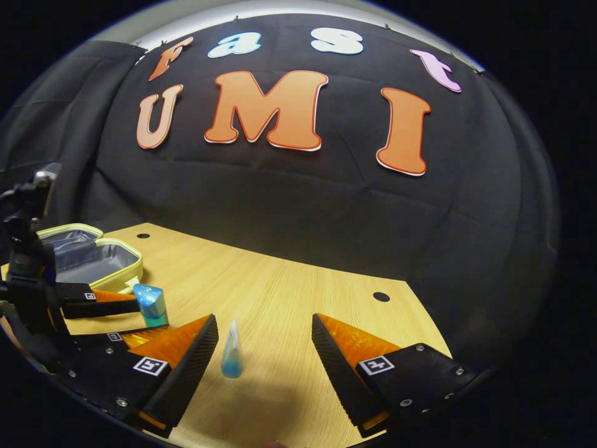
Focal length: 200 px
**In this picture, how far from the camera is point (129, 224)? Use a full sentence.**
The estimated depth of point (129, 224) from the camera is 0.681 meters.

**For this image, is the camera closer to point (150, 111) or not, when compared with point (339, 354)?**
no

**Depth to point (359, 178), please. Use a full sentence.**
Relative to the camera, point (359, 178) sits at a depth of 0.523 meters.

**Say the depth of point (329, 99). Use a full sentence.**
Point (329, 99) has a depth from the camera of 0.455 meters.

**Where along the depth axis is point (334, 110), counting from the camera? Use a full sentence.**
In this image, the depth of point (334, 110) is roughly 0.464 meters.

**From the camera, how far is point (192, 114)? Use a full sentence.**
Point (192, 114) is at a depth of 0.511 meters.

